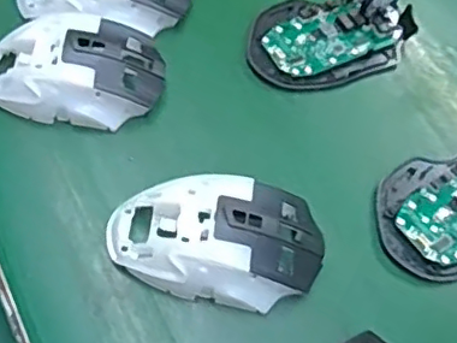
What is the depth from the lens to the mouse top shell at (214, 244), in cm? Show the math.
Edges: (110, 216), (324, 258)
True span parallel to the image plane ≈ 11.8 cm
Span in the image = √((324 - 110)² + (258 - 216)²) = 218 px
Focal length ≈ 670 px
Depth = focal length × true span / span in the image = 670 × 11.8 / 218 = 36.3 cm
